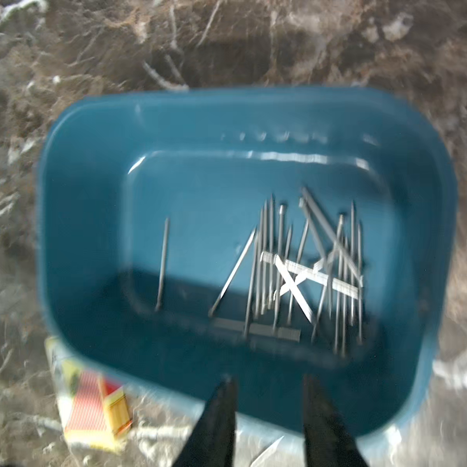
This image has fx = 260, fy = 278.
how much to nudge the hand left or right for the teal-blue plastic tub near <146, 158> 10.4 centimeters to the left
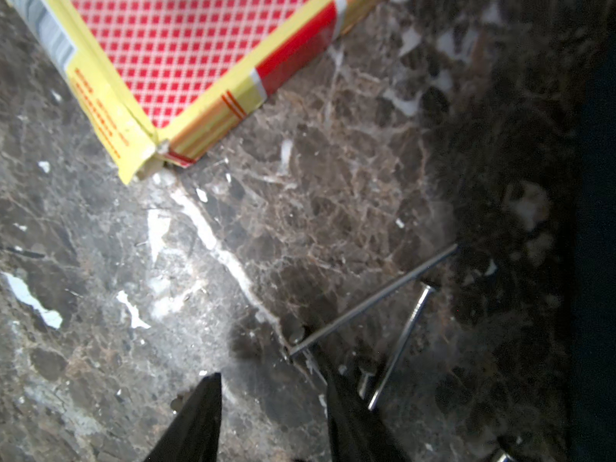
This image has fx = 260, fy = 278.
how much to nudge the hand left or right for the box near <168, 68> 2.9 centimeters to the left
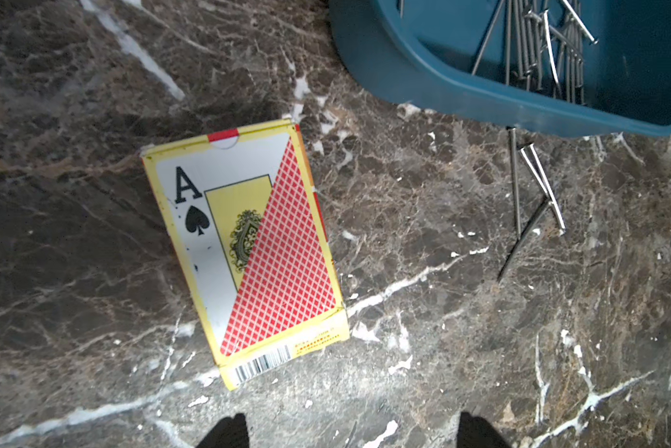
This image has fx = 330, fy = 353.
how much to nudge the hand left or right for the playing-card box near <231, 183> 5.4 centimeters to the left
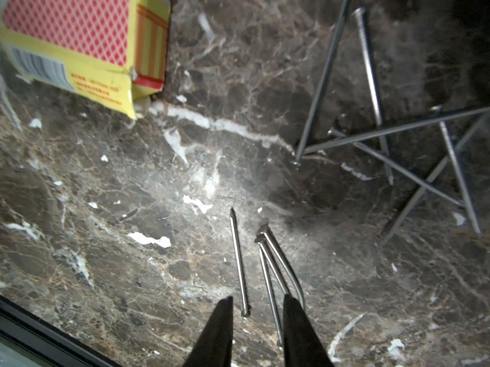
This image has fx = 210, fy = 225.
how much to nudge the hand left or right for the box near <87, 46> 7.2 centimeters to the left
